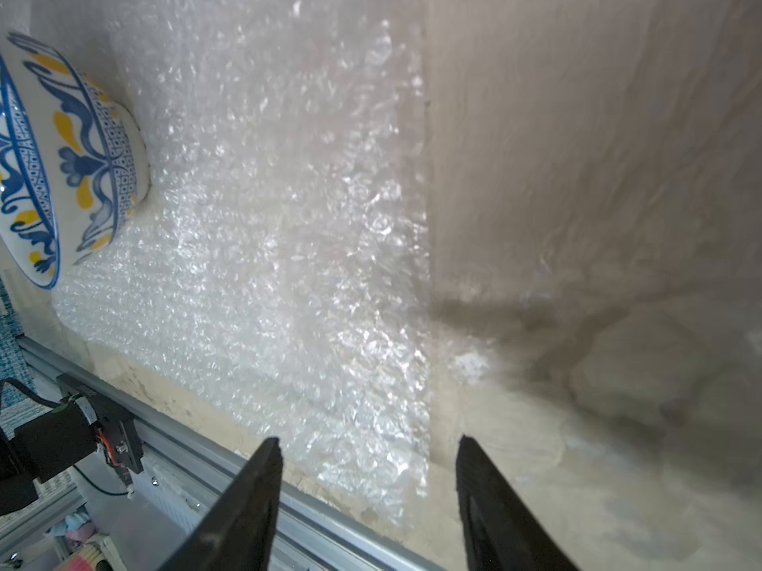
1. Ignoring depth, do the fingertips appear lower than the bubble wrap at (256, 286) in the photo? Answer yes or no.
yes
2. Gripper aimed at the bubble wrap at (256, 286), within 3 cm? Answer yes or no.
no
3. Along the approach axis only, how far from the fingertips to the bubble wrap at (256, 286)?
8.5 cm
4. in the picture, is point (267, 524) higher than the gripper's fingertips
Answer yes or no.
no
